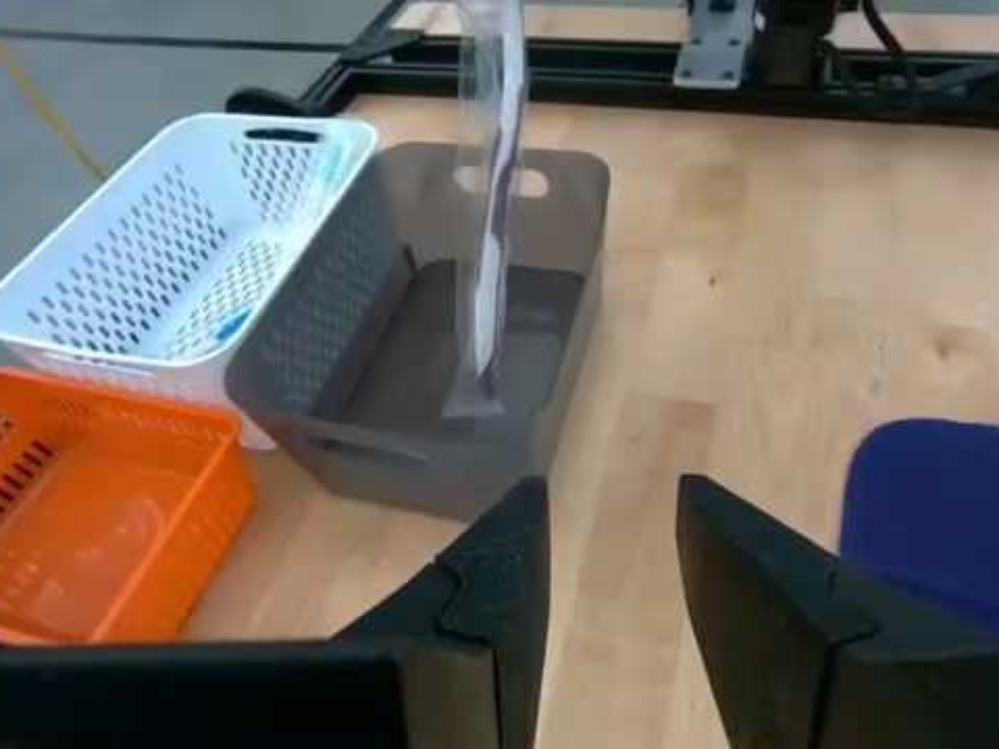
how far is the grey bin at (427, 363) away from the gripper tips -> 28.8 cm
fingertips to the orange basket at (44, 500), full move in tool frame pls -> left: 27.1 cm / down: 12.1 cm / forward: 20.6 cm
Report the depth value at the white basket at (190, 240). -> 43.2 cm
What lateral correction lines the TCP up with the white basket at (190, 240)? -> left: 24.1 cm
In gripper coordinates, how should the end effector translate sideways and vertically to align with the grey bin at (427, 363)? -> left: 7.9 cm / down: 6.6 cm
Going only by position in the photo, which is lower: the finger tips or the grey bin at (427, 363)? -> the finger tips
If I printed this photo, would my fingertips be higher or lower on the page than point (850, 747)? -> higher
